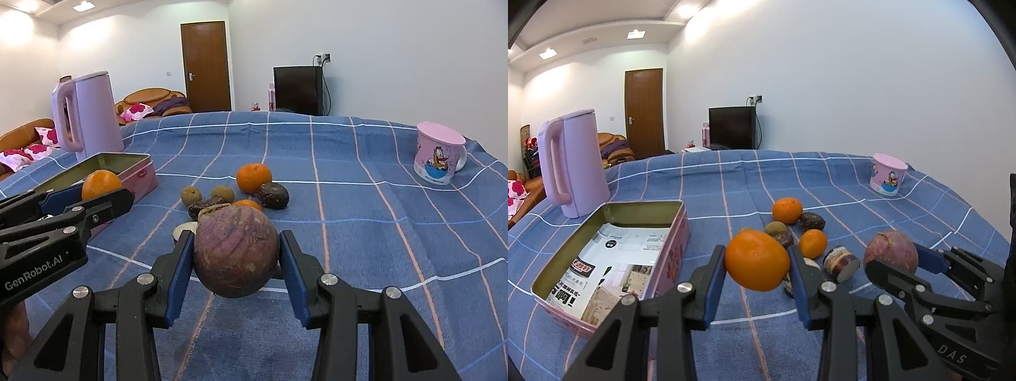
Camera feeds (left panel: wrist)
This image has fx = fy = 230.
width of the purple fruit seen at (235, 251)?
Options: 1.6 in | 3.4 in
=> 1.6 in
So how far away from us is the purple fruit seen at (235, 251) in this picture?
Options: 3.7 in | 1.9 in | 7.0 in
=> 3.7 in
